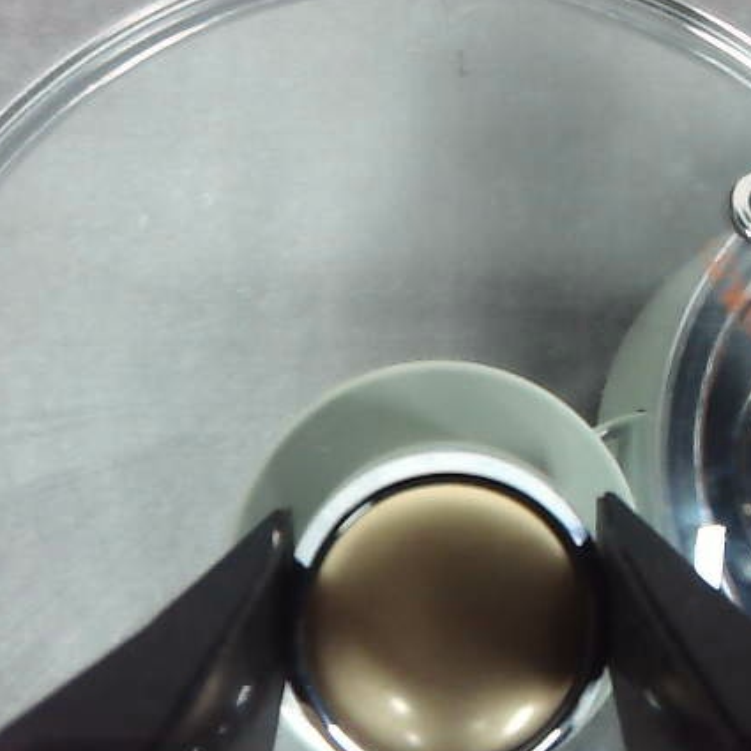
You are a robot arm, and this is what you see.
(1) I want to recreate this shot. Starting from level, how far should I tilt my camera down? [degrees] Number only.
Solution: 77
